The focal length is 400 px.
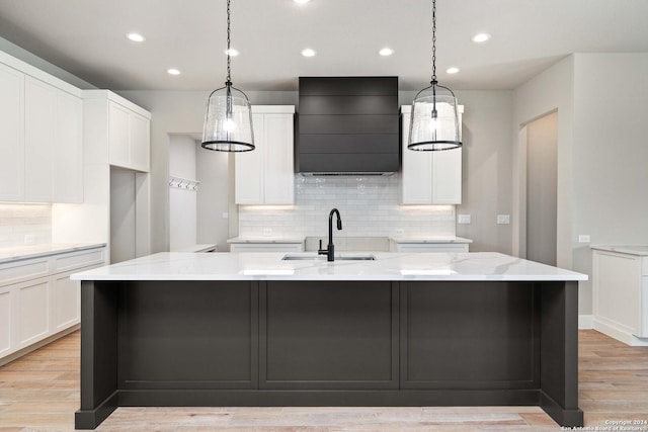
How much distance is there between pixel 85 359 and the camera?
2232mm

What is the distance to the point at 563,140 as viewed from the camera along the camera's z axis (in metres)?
4.29

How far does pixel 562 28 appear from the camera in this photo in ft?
11.7

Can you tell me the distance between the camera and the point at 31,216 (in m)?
4.12

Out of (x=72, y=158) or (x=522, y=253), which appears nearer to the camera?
(x=72, y=158)

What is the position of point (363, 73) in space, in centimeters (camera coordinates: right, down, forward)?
(46, -165, 466)

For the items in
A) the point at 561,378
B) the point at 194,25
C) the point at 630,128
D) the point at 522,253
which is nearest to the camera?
the point at 561,378

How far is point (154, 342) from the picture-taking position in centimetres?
248

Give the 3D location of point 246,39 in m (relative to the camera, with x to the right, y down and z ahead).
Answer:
(-0.72, -1.65, 3.77)

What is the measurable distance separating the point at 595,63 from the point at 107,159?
5.25 metres

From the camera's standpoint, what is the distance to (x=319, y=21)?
11.2 ft

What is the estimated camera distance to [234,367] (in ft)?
8.13

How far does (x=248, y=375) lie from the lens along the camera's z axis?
2480mm

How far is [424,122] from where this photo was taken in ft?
8.22

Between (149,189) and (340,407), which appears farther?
(149,189)

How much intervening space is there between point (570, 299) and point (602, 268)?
2.30 metres

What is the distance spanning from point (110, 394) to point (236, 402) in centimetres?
75

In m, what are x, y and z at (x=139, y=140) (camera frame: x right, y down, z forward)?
(-2.34, -0.96, 5.09)

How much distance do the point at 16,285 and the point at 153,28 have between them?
7.93 ft

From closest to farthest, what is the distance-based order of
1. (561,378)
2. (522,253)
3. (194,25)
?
(561,378) → (194,25) → (522,253)

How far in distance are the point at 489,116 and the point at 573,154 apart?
146cm

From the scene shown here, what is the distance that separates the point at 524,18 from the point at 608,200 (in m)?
2.10

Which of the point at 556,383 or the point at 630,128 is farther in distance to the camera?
the point at 630,128
